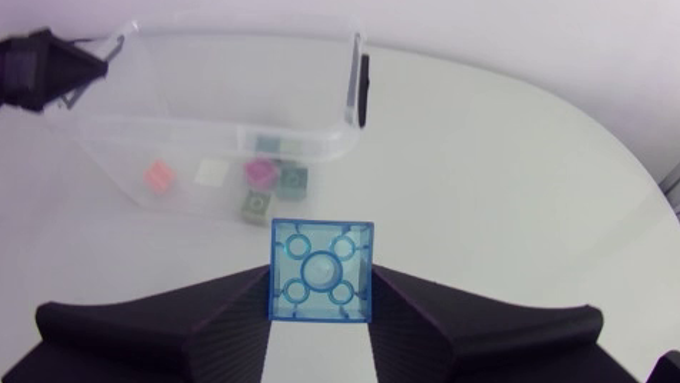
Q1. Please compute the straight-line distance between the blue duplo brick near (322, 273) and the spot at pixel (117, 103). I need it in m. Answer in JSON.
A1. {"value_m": 0.343}

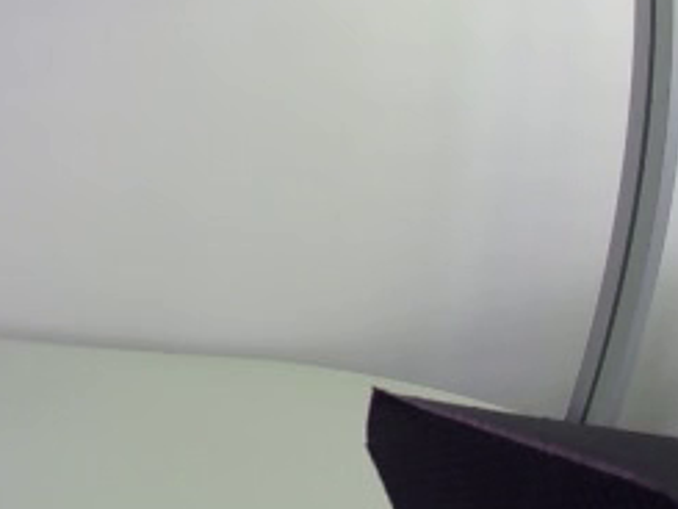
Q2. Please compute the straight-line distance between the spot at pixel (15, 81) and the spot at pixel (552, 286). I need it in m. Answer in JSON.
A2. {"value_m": 0.820}

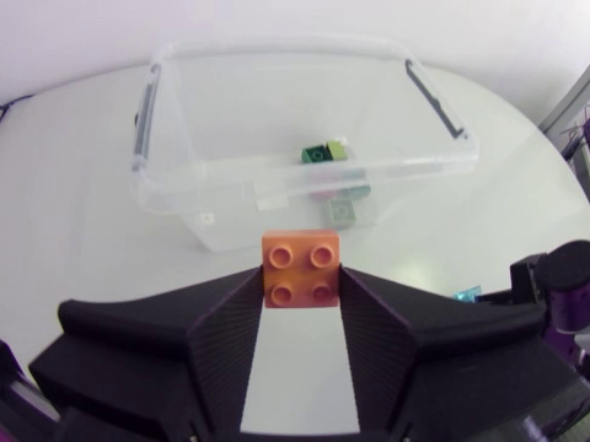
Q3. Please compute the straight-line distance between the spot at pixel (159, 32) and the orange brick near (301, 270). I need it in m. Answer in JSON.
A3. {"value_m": 0.562}

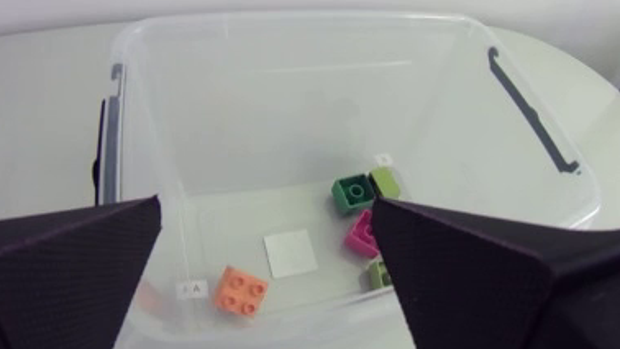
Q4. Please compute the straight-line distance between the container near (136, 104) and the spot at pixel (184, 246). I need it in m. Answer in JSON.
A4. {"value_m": 0.150}

